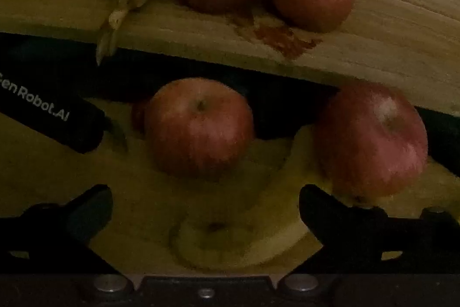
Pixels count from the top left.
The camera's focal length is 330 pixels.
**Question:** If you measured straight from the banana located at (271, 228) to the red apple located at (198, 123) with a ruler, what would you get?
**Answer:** approximately 6.9 centimetres

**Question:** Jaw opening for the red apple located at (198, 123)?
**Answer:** approximately 6.4 centimetres

